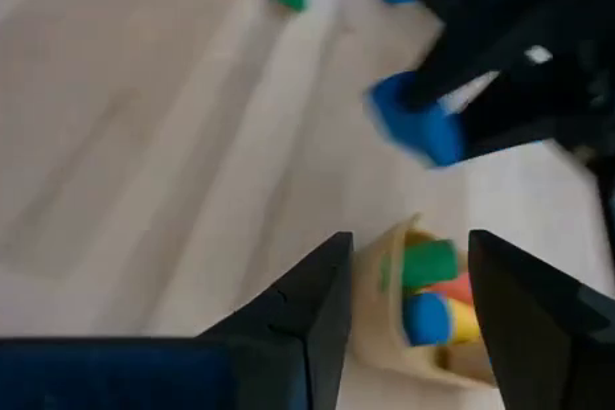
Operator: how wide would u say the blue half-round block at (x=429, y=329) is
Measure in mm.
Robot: Around 28 mm
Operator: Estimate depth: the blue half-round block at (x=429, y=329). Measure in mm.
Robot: Around 251 mm
